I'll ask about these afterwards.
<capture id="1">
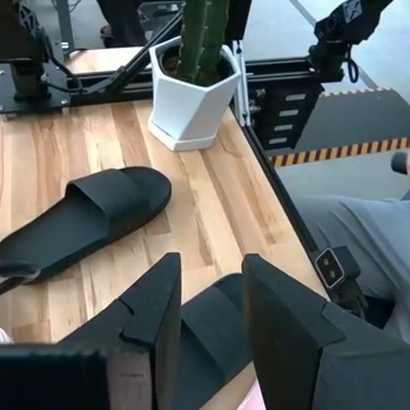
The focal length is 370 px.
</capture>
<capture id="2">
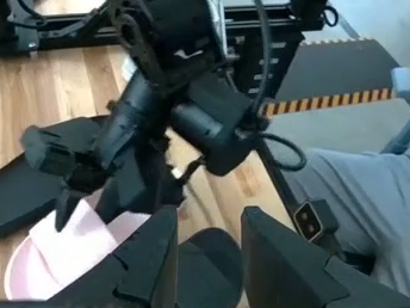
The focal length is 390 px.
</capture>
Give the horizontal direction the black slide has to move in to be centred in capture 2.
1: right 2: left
1

